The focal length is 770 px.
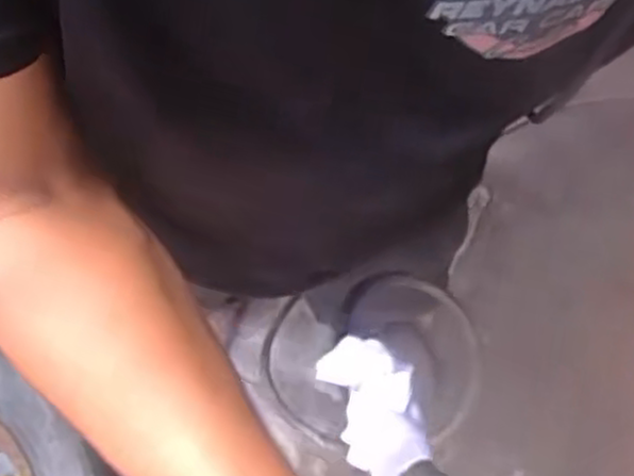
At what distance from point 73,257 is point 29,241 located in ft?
0.068

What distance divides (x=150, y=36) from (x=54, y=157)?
10.6 centimetres

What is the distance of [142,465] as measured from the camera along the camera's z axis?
1.054ft

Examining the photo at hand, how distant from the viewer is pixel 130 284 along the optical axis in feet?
1.113

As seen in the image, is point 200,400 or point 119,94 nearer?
point 119,94

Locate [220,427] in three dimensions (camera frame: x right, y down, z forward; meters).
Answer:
(-0.040, 0.078, 0.323)

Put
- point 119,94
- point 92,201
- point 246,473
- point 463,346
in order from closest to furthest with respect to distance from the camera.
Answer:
point 119,94, point 246,473, point 92,201, point 463,346

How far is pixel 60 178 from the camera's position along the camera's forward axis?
1.102 ft

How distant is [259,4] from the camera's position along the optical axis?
0.800 ft

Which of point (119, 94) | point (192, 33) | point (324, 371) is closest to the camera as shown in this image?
point (192, 33)

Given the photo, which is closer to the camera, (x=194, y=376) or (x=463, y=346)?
(x=194, y=376)

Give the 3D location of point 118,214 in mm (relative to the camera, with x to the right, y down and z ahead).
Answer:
(-94, -11, 359)

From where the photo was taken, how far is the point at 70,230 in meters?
0.336

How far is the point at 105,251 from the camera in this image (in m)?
0.342

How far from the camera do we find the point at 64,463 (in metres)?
1.133

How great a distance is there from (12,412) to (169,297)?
914 mm

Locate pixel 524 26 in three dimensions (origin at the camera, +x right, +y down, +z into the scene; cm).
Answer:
(7.4, -7.6, 28.2)

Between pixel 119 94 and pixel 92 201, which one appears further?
pixel 92 201

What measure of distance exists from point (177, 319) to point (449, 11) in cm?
17.4

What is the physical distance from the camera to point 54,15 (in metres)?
0.242

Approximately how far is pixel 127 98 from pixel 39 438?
97.6 cm

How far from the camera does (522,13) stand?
276mm
